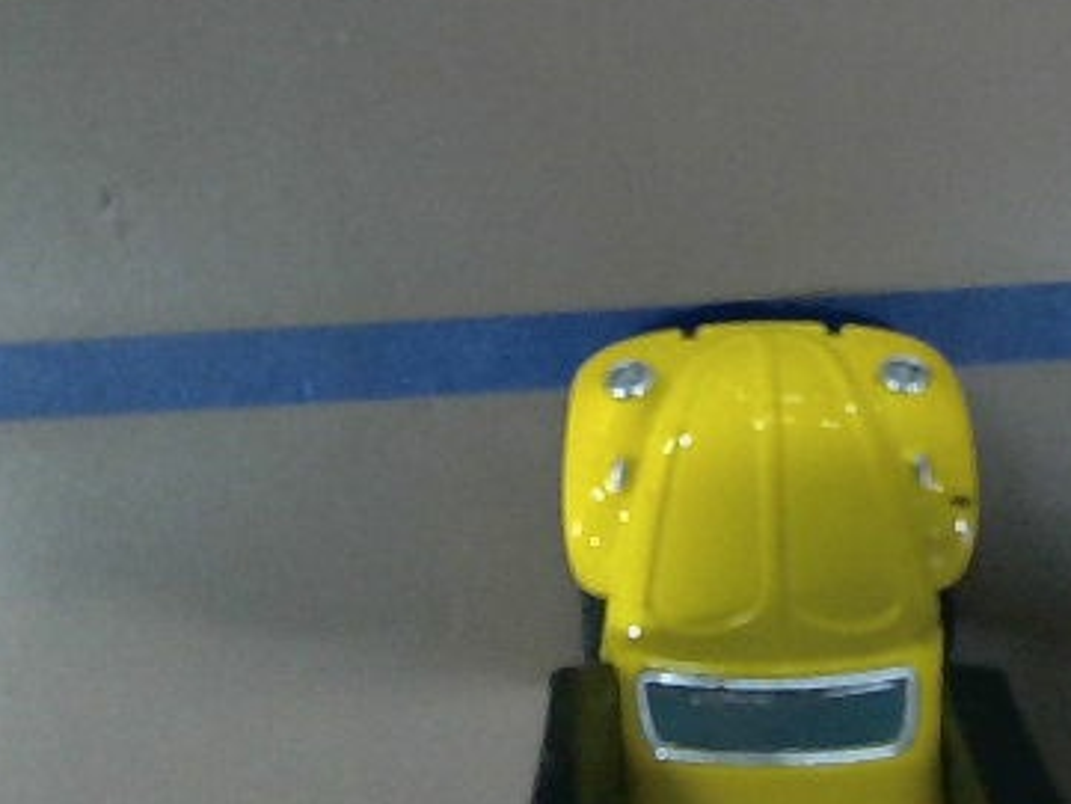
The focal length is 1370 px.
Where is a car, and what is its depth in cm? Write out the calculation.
Location: (772, 476)
Endpoints: (597, 636), (944, 636)
Apparent size = 944 - 597 = 347 px
Real size ≈ 3.7 cm
Distance from the camera = focal length * real size / apparent size = 1370 * 3.7 / 347 = 14.6 cm
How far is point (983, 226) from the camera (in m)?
0.176
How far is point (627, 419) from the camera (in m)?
0.157
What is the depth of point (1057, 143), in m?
0.175
